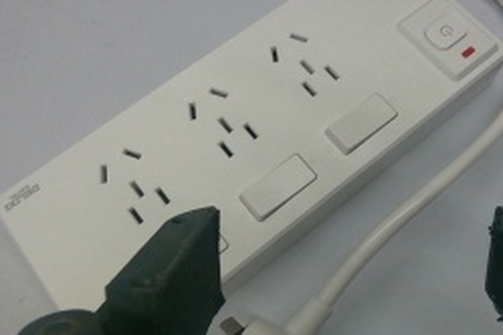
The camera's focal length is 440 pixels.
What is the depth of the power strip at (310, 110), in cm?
18.3
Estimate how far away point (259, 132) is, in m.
0.181
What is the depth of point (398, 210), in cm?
16.8
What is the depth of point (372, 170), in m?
0.185
